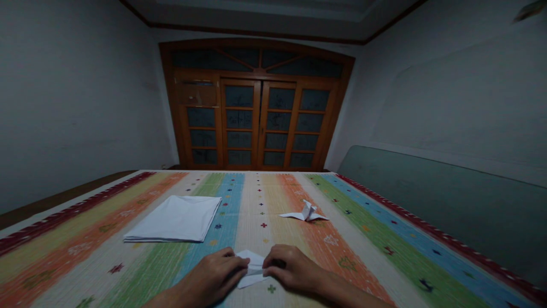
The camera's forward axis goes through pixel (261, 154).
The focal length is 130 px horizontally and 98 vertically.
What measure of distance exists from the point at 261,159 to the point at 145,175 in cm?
180.8

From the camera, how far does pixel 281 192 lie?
0.671 m

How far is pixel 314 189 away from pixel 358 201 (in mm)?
206

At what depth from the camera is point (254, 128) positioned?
2.195 m

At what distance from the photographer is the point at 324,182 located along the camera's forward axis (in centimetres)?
80.9

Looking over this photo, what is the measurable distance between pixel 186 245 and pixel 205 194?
0.902ft

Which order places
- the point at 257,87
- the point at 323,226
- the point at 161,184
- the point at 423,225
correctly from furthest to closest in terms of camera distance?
the point at 257,87
the point at 161,184
the point at 423,225
the point at 323,226

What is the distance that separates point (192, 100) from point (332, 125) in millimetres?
2282

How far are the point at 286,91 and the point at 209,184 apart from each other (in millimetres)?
2014

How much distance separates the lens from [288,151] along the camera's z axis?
7.963ft

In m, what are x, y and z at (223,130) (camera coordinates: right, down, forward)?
(-0.648, -0.540, 2.253)

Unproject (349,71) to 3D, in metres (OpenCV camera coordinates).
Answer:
(1.289, -1.635, 1.959)

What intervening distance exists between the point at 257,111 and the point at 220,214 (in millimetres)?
1973

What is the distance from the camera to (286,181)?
791 millimetres

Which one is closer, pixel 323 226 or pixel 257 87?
pixel 323 226

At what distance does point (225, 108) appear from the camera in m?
2.028

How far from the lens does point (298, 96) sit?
198.4 cm

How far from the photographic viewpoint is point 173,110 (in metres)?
1.977

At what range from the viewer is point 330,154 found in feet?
7.972

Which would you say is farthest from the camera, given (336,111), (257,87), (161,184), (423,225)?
(336,111)

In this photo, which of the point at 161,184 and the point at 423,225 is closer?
the point at 423,225

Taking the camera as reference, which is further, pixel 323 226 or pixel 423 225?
pixel 423 225

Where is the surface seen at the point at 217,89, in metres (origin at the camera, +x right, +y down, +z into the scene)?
(-0.623, -1.227, 1.873)
